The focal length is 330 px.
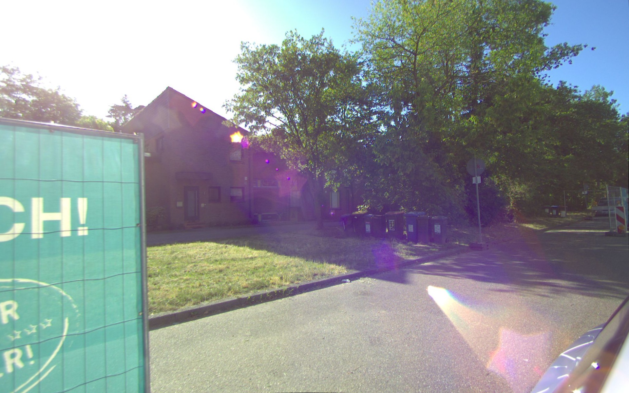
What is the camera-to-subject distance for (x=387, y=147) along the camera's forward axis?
30.9ft

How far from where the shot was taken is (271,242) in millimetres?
11434

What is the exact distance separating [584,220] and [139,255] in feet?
84.0

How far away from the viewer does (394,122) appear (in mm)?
9821

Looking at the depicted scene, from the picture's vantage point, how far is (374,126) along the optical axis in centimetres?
1991

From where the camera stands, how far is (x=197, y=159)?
2151 centimetres

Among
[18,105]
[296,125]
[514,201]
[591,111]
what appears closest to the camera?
[296,125]

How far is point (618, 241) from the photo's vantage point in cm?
1063

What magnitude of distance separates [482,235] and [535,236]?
9.98 ft

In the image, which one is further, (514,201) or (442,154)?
(514,201)

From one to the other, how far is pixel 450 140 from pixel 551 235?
631cm

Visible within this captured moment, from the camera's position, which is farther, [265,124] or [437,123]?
[265,124]

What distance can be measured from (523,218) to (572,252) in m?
11.5

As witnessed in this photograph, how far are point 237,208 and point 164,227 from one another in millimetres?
5393

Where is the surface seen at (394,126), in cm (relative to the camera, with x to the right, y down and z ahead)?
(240, -183, 930)

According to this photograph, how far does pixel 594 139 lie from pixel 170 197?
118 feet

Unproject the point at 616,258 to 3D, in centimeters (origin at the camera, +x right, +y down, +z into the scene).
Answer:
(733, 151, 779)

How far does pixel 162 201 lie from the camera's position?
843 inches

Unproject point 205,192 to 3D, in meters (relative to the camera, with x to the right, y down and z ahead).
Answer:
(-7.00, -0.02, 21.85)

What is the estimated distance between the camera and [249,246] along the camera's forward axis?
10596mm

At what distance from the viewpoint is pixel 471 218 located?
1647 centimetres

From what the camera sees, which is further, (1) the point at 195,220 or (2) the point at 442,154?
(1) the point at 195,220

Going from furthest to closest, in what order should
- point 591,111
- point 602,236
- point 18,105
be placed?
point 18,105, point 591,111, point 602,236
